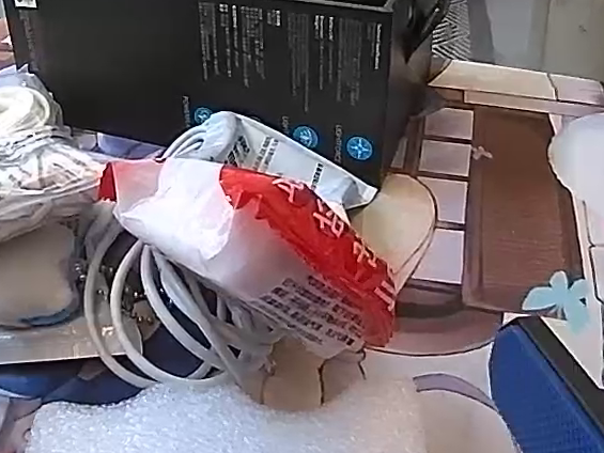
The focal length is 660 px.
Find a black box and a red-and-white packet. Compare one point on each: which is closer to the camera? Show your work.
Black box: at (150, 26), depth ~ 25.5 cm
Red-and-white packet: at (263, 238), depth ~ 12.3 cm
Comparison: 12.3 < 25.5
Closer to the camera: red-and-white packet
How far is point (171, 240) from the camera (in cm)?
13.6
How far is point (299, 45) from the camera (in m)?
0.233
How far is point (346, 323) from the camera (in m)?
0.134
